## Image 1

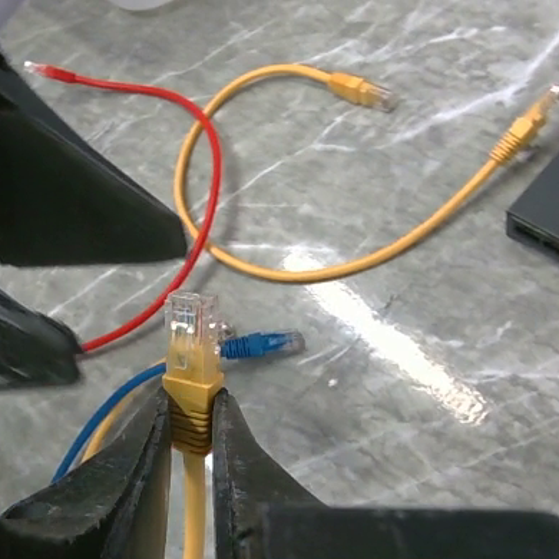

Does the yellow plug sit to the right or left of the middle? Left
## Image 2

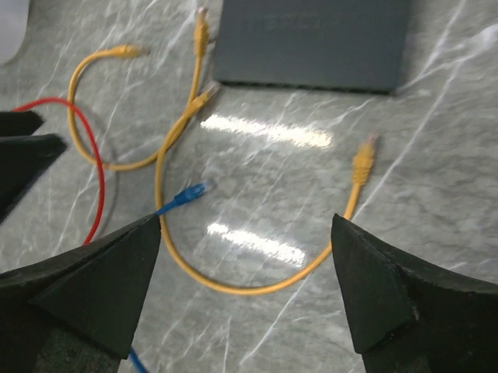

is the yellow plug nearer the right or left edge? Right
